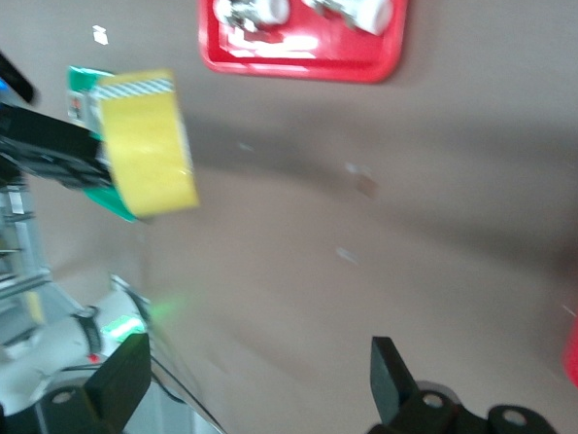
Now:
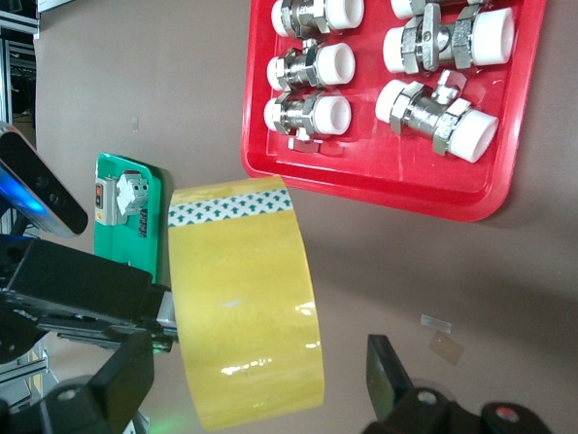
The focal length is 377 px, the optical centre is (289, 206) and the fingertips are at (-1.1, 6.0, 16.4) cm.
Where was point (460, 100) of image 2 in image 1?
out of view
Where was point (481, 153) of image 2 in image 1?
[381, 26]
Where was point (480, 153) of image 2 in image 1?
[380, 26]
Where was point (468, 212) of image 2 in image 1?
[373, 74]
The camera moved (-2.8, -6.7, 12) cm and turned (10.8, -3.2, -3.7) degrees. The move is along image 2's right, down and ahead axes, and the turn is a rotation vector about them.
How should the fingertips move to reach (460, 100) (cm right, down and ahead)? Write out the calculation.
Match in image 1: out of view, so can't triangulate
Depth ≈ 31.3 cm
Right of the camera ≈ 14.4 cm
Down from the camera ≈ -8.9 cm
From the fingertips = (right, down, depth) − fingertips = (14.4, -8.9, 31.3) − (-1.1, 6.0, 16.4) = (15.5, -14.9, 14.9) cm
Would the fingertips close on that exact spot? no
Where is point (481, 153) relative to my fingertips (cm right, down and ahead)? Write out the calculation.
Match in image 1: (381, 26)
Lens distortion: small
Corrected for the turn = (381, 26) rotated by (-10.8, 3.2, 3.7) degrees = (405, 111)
Parallax in x = 405 − 481 = -76 px
Pixels from centre = 405 − 289 = 116 px
Depth = (focal length × move right − pixels from centre × move ahead) / parallax = (377 × (-2.8) − 116 × 12) / (-76) = (-1055.6 − 1392) / (-76) = -2447.6 / (-76) = 32.2 cm
Right of the camera ≈ 16.6 cm
Down from the camera ≈ -4.6 cm
From the fingertips = (right, down, depth) − fingertips = (16.6, -4.6, 32.2) − (-1.1, 6.0, 16.4) = (17.7, -10.6, 15.8) cm
Would the fingertips close on that exact spot? no
